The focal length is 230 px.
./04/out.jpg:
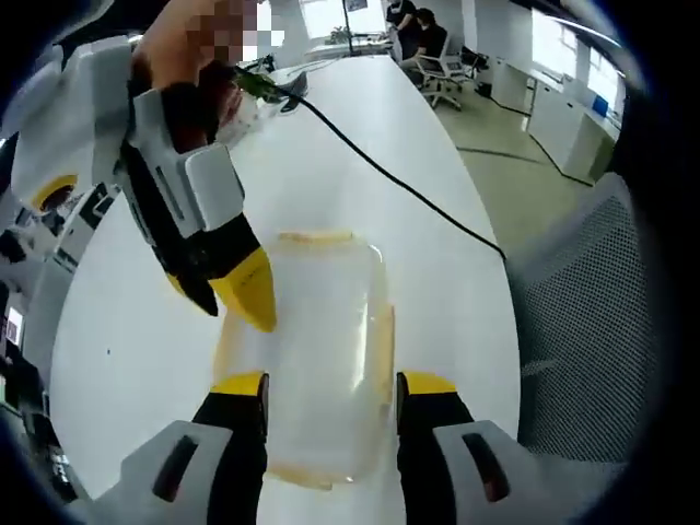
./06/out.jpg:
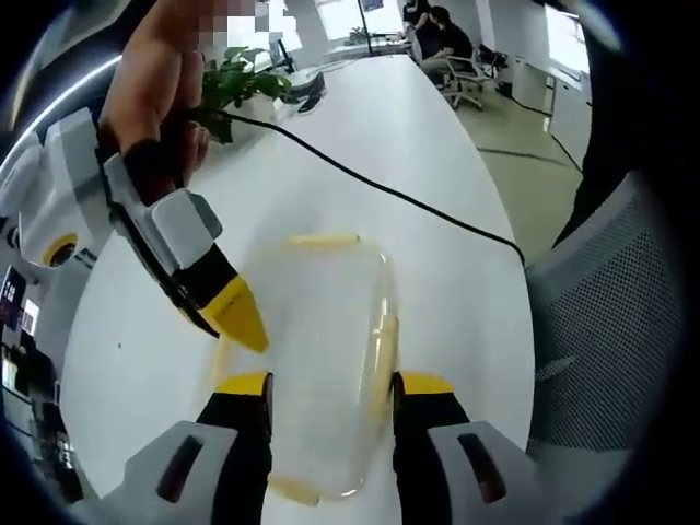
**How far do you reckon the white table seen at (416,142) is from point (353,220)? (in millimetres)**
200 millimetres

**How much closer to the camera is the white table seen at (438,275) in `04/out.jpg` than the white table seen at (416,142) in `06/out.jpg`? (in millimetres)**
114 millimetres

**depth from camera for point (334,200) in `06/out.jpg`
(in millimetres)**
304 millimetres

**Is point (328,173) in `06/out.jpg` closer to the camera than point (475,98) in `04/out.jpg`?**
yes

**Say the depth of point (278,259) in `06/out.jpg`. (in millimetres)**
271 millimetres

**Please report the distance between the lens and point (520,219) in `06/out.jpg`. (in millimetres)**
1127 millimetres

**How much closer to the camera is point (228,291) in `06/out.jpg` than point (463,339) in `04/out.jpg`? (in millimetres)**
91 millimetres

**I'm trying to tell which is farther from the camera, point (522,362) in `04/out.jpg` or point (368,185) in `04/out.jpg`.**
point (368,185) in `04/out.jpg`

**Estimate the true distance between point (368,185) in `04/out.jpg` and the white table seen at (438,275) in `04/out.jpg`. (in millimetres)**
163 millimetres

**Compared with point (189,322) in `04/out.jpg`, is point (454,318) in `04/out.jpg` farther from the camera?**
no

